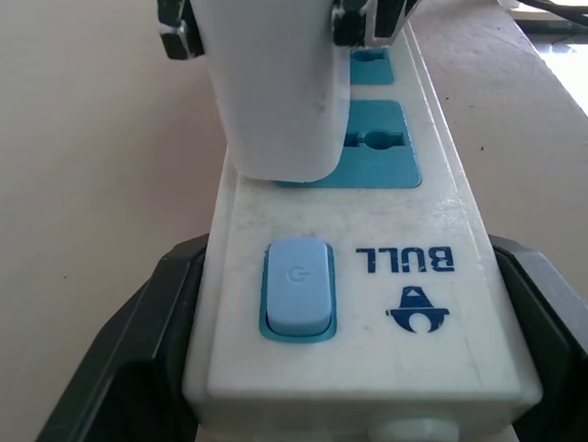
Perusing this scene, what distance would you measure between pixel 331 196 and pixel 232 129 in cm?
2.6

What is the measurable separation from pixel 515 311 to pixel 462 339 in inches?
0.53

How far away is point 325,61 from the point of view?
2.52 inches

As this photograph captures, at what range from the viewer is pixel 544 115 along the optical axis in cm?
15.8

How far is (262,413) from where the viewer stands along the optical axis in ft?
0.214

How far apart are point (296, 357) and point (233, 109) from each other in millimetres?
43

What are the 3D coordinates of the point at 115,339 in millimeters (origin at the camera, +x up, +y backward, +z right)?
(-18, -63, -28)

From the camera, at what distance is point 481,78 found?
0.175 metres

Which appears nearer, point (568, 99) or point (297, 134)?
point (297, 134)

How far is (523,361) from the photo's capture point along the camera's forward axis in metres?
0.065

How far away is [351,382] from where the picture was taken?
0.064 metres

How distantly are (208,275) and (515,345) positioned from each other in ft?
0.181

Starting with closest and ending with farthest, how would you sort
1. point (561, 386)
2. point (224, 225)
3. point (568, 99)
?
point (561, 386) < point (224, 225) < point (568, 99)

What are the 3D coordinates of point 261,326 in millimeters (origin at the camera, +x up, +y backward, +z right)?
(-18, -69, -6)

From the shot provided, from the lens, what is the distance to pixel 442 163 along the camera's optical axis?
0.305 feet

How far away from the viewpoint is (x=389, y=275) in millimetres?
74

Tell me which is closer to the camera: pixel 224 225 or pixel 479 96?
pixel 224 225

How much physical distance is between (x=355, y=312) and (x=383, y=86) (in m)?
0.068

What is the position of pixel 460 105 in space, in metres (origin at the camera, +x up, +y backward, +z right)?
(0.047, -0.162, 0.068)

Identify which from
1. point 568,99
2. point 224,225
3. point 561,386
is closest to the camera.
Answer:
point 561,386

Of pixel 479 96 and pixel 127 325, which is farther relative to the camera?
pixel 479 96

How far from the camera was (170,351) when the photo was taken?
0.063 meters

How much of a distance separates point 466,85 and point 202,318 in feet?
0.505
